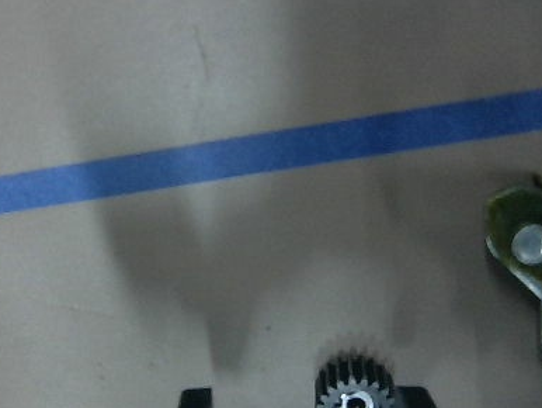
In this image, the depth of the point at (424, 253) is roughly 167 millimeters.
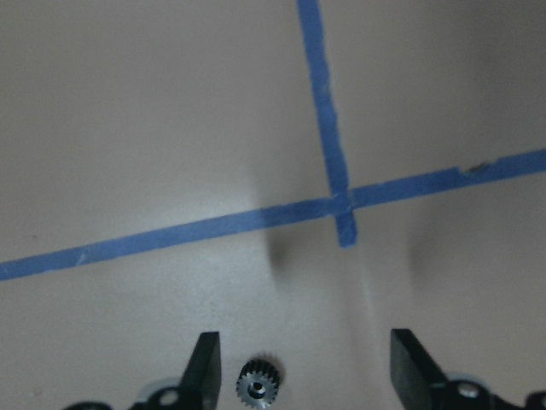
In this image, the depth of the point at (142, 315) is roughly 215 millimeters.
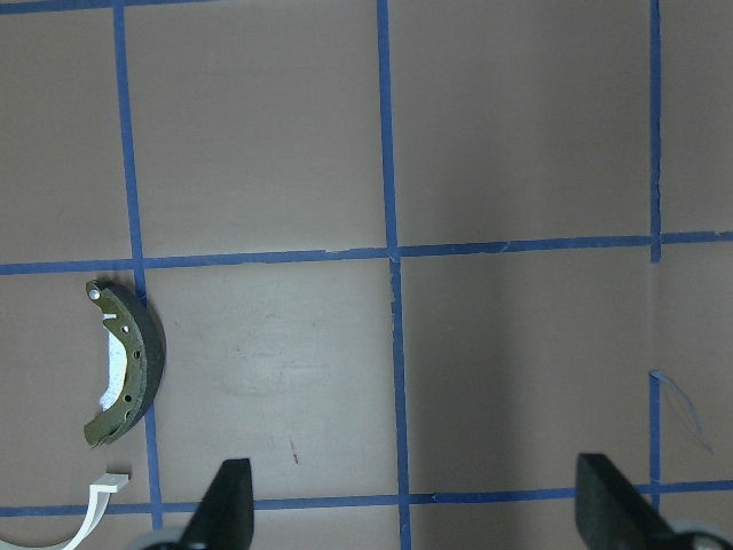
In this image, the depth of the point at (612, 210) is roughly 491 millimeters.
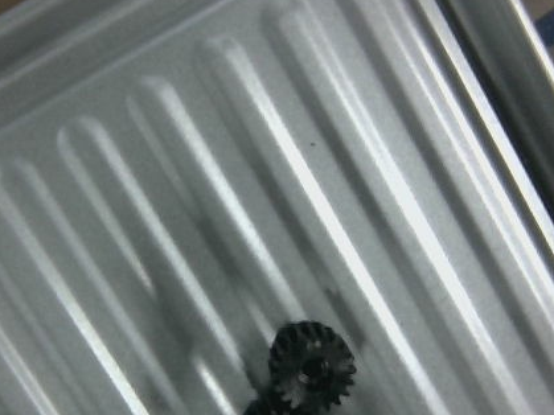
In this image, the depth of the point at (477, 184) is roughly 169 millimeters.
